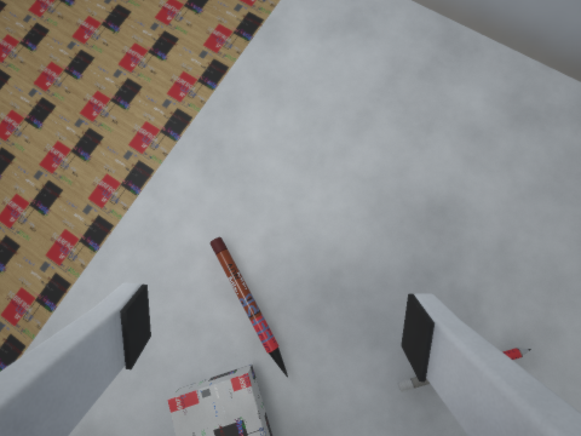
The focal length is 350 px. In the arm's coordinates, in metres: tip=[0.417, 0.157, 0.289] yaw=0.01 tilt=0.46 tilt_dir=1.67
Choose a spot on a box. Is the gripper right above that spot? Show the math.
Box: pixel (220, 407)
Where the gripper would land: (285, 290)
Error right in the image: about -0.051 m
Error up in the image: about -0.096 m
Image right, in the arm's axes = (cos(yaw), sin(yaw)) = (cos(0.01), sin(0.01)) = (1.000, 0.010)
Image up, in the arm's axes = (-sin(yaw), cos(yaw)) = (-0.010, 1.000)
Move = error right * image right + error up * image up = -0.051 * (1.000, 0.010) + (-0.096) * (-0.010, 1.000) = (-0.050, -0.097) m
Goal = tip + move = (0.417, 0.157) + (-0.050, -0.097) = (0.367, 0.060) m
Length of the move = sqrt((-0.050)^2 + (-0.097)^2) = 0.109 m
Lined up (within 0.02 m)? 0.109 >= 0.02, so no
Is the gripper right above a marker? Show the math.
Marker: pixel (248, 302)
Where the gripper would land: (285, 290)
Error right in the image: about -0.034 m
Error up in the image: about -0.012 m
Image right, in the arm's axes = (cos(yaw), sin(yaw)) = (cos(0.01), sin(0.01)) = (1.000, 0.010)
Image up, in the arm's axes = (-sin(yaw), cos(yaw)) = (-0.010, 1.000)
Move = error right * image right + error up * image up = -0.034 * (1.000, 0.010) + (-0.012) * (-0.010, 1.000) = (-0.034, -0.012) m
Goal = tip + move = (0.417, 0.157) + (-0.034, -0.012) = (0.383, 0.145) m
Length of the move = sqrt((-0.034)^2 + (-0.012)^2) = 0.036 m
Lined up (within 0.02 m)? 0.036 >= 0.02, so no
